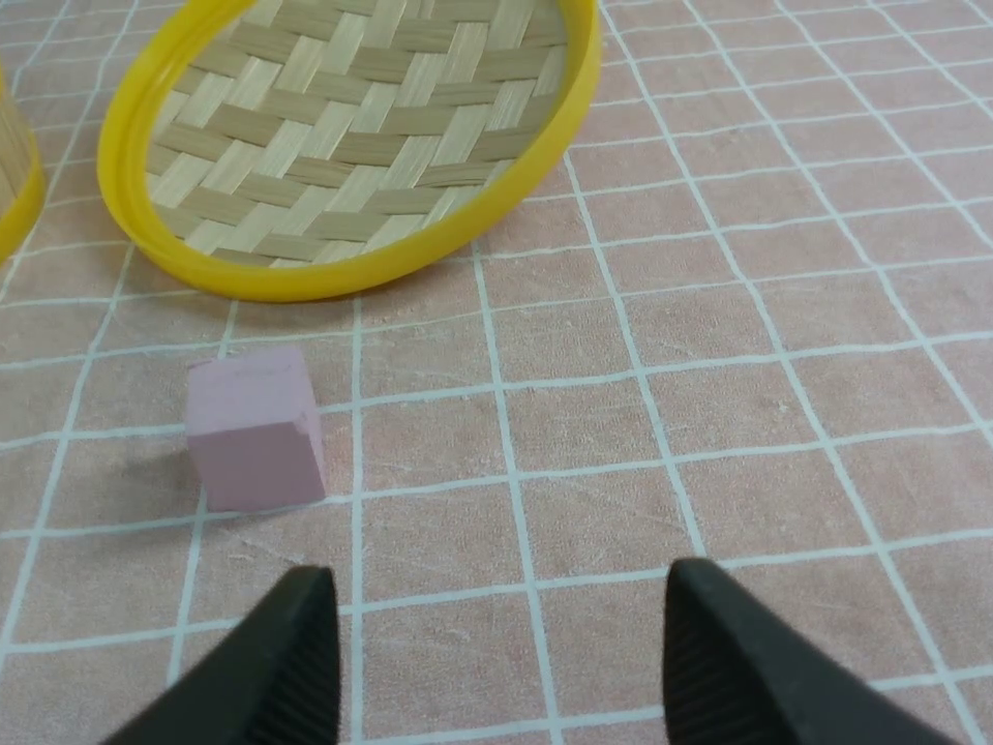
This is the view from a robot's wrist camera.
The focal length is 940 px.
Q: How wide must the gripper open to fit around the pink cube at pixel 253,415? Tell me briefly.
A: I'd say 3.8 centimeters.
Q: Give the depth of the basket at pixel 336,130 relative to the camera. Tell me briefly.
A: The camera is 42.6 centimeters from the basket at pixel 336,130.
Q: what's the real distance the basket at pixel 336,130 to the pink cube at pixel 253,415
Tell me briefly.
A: approx 19.9 centimeters
